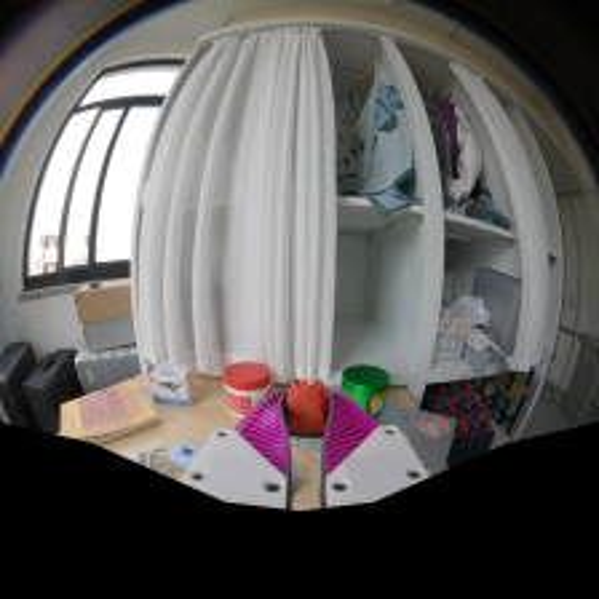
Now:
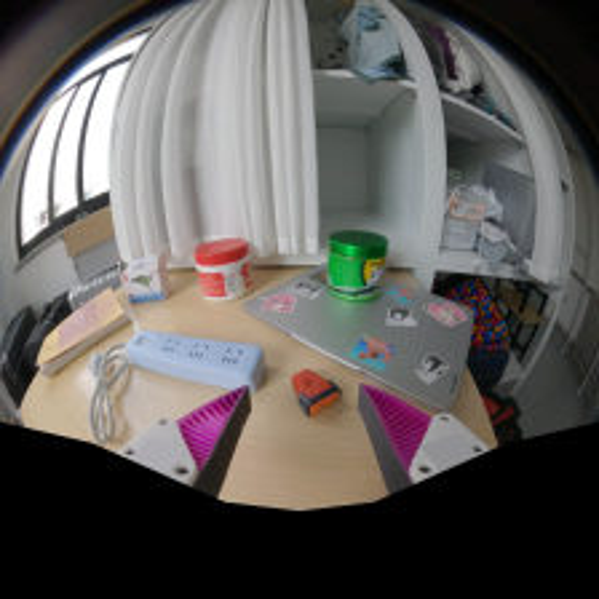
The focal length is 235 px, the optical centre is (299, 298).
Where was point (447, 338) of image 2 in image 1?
[432, 447]
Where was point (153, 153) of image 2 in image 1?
[182, 263]
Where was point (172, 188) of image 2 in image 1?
[201, 306]
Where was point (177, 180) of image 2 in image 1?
[206, 299]
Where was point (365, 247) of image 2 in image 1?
[371, 387]
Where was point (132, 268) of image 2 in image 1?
[159, 372]
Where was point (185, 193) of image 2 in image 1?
[212, 312]
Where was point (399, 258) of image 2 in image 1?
[396, 377]
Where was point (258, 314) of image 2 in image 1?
hidden
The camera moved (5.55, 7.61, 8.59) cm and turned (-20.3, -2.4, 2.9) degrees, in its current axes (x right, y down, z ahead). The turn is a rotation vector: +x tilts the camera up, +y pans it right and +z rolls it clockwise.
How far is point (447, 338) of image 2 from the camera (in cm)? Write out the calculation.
Match in image 1: (432, 447)
Lens distortion: too large to triangulate
Depth by eye ≈ 24.9 cm
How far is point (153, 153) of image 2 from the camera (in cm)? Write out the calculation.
Match in image 1: (182, 263)
Lens distortion: too large to triangulate
Depth by eye ≈ 33.9 cm
